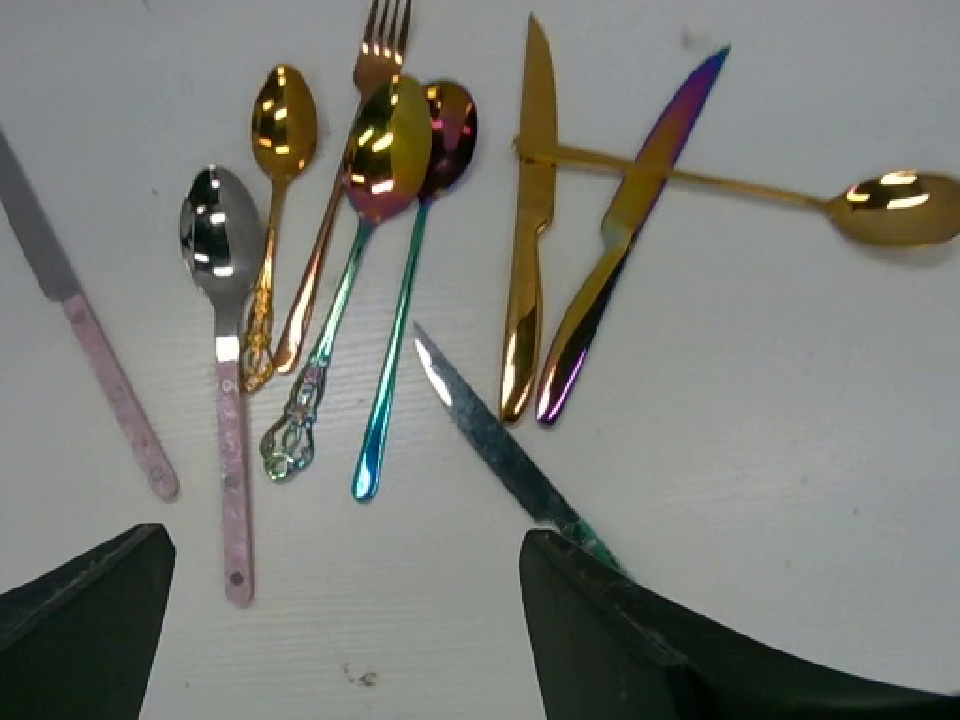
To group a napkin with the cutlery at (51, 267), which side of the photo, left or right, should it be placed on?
left

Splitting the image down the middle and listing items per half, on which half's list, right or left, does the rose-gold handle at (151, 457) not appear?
right

